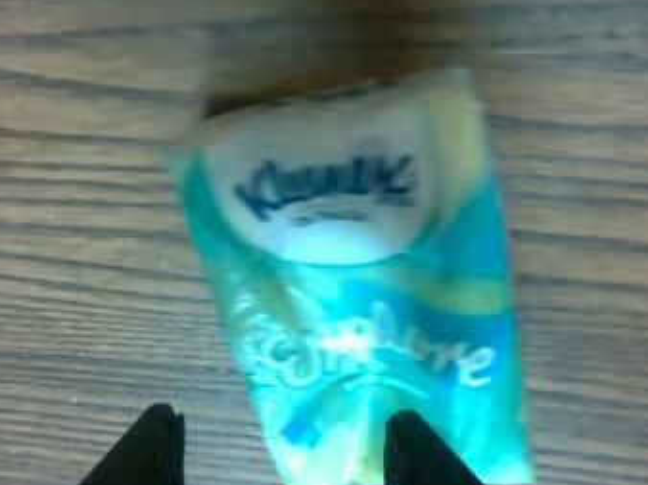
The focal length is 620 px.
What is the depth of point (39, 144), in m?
0.130
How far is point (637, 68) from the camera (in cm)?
10.9
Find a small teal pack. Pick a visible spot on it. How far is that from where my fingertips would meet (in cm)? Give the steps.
Where the fingertips would meet: at (299, 440), depth ≈ 9.5 cm
Small teal pack: at (338, 183), depth ≈ 9.5 cm
Forward = object depth − fingertip depth = 9.5 − 9.5 = 0.0 cm
Right of the fingertips ≈ 0.6 cm
Down from the fingertips ≈ -3.9 cm
Straight-line distance = √(forward² + right² + down²) = √(0.0² + 0.6² + (-3.9)²) = 3.9 cm
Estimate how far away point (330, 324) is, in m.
0.105
